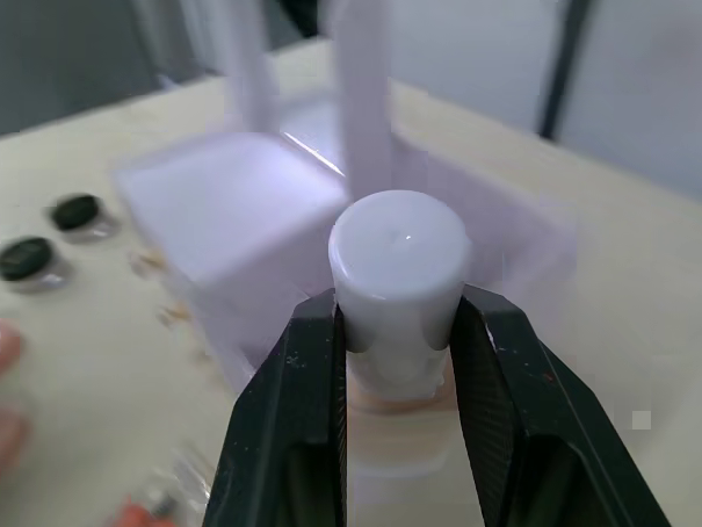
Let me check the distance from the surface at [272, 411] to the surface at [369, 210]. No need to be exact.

Looks like 0.04 metres.

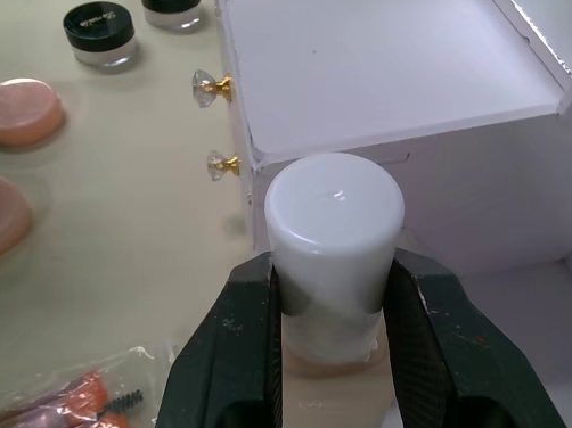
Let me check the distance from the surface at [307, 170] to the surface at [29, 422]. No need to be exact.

Looks like 0.19 metres.

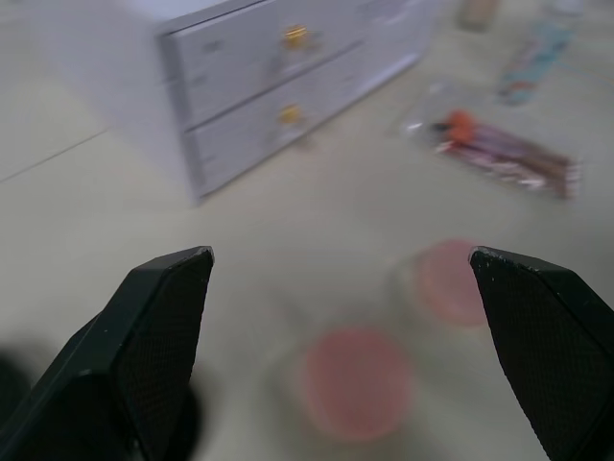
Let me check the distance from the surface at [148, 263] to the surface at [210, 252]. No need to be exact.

Looks like 0.02 metres.

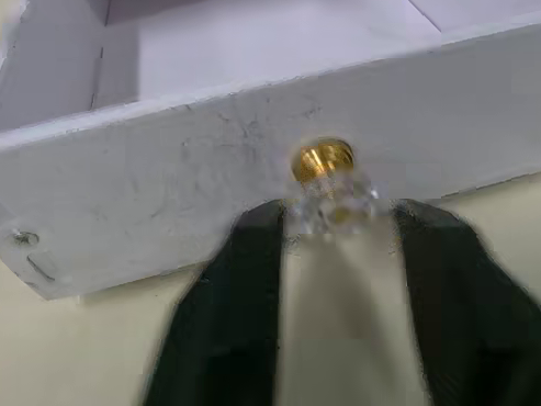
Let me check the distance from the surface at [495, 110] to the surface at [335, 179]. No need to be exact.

Looks like 0.04 metres.

